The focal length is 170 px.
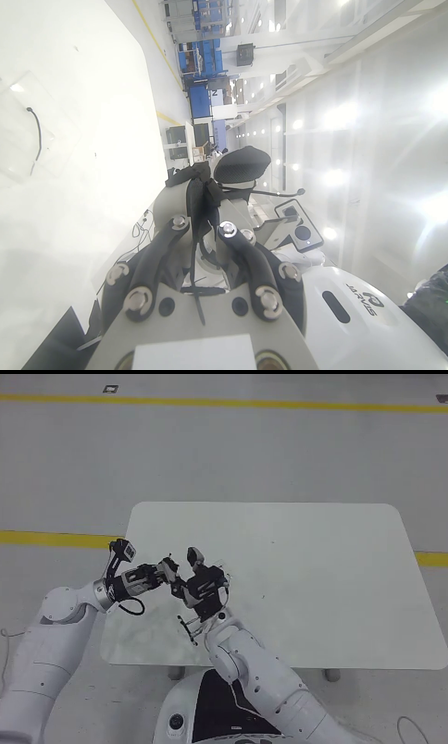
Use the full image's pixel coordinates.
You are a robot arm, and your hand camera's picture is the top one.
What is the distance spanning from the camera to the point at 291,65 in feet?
16.930

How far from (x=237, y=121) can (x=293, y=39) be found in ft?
9.498

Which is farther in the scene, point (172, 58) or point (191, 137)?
point (172, 58)

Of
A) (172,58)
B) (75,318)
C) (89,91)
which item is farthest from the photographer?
(172,58)

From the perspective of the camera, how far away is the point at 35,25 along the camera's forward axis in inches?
9.13

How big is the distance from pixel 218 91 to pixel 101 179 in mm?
6758

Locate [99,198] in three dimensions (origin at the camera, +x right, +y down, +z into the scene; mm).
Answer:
(-262, 29, 334)

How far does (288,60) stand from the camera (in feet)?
15.654

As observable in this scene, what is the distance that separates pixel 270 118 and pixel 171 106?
4082 mm

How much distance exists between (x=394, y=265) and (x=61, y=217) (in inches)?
212.85

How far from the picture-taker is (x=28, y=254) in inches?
7.57

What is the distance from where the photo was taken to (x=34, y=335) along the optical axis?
0.190m

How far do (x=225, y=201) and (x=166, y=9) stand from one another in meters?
6.178

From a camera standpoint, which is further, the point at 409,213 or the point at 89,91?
the point at 409,213

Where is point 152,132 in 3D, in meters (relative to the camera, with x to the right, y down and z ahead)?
(-0.313, -0.228, 0.711)

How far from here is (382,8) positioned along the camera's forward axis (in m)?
3.436

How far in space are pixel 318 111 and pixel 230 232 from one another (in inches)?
229.54

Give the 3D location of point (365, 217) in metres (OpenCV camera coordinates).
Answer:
(3.172, 0.722, 4.202)

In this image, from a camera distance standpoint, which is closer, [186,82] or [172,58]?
[172,58]

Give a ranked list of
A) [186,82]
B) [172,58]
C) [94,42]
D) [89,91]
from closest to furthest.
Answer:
[89,91], [94,42], [172,58], [186,82]

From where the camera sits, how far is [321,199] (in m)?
5.132

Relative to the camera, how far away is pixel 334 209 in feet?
15.839

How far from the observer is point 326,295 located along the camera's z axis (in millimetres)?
426
